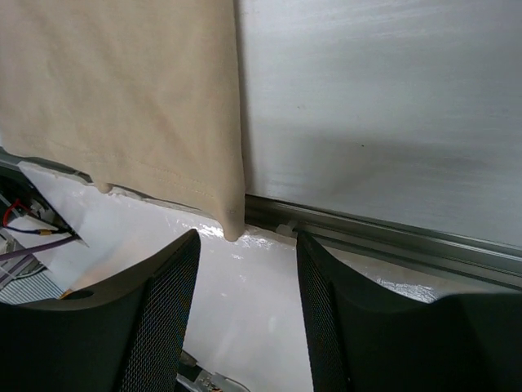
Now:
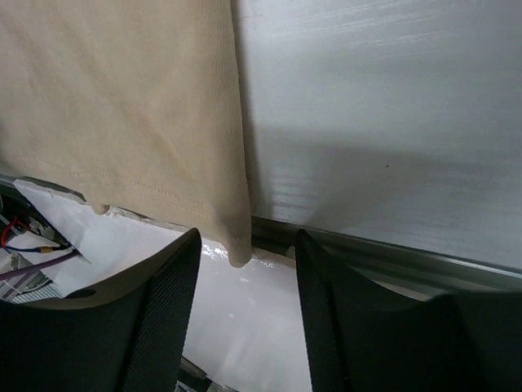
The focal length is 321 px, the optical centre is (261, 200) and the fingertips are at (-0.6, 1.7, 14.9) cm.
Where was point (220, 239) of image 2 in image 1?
[216, 216]
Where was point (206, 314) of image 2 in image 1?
[200, 295]
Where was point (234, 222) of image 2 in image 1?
[229, 198]
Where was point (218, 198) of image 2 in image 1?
[217, 177]
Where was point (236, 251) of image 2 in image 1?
[230, 224]
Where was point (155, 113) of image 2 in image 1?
[162, 96]
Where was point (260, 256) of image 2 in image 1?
[253, 232]
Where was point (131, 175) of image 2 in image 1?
[136, 154]
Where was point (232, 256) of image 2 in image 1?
[226, 230]
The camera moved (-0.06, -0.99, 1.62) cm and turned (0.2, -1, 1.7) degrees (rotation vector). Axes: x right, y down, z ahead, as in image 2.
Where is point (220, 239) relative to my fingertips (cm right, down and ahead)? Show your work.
Same point in image 1: (216, 216)
Lens distortion: small
Without the rotation = (216, 216) rotated by (-0.2, 1, -1.7) degrees = (222, 218)
Parallax in y = 218 - 239 = -21 px
Pixels from centre = 218 - 200 = 18 px
Depth = (focal length × move down - pixels from centre × move ahead) / parallax = (321 × (-0.99) - 18 × 1.62) / (-21) = (-317.79 - 29.16) / (-21) = -346.95 / (-21) = 16.5 cm
Right of the camera = (x - centre x) × depth / focal length = (220 - 261) × 16.5 / 321 = -2.1 cm
Down from the camera = (y - centre y) × depth / focal length = (239 - 200) × 16.5 / 321 = 2.0 cm
From the fingertips = (right, down, depth) - fingertips = (-2.1, 2.0, 16.5) - (-0.6, 1.7, 14.9) = (-1.5, 0.3, 1.6) cm
Between the fingers? maybe
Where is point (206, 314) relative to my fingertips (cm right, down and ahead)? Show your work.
Same point in image 1: (200, 295)
Lens distortion: small
Without the rotation = (200, 295) rotated by (-0.2, 1, -1.7) degrees = (209, 298)
Parallax in y = 298 - 314 = -16 px
Pixels from centre = 298 - 200 = 98 px
Depth = (focal length × move down - pixels from centre × move ahead) / parallax = (321 × (-0.99) - 98 × 1.62) / (-16) = (-317.79 - 158.76) / (-16) = -476.55 / (-16) = 29.8 cm
Right of the camera = (x - centre x) × depth / focal length = (206 - 261) × 29.8 / 321 = -5.1 cm
Down from the camera = (y - centre y) × depth / focal length = (314 - 200) × 29.8 / 321 = 10.6 cm
From the fingertips = (right, down, depth) - fingertips = (-5.1, 10.6, 29.8) - (-0.6, 1.7, 14.9) = (-4.5, 8.9, 14.9) cm
Between the fingers? no
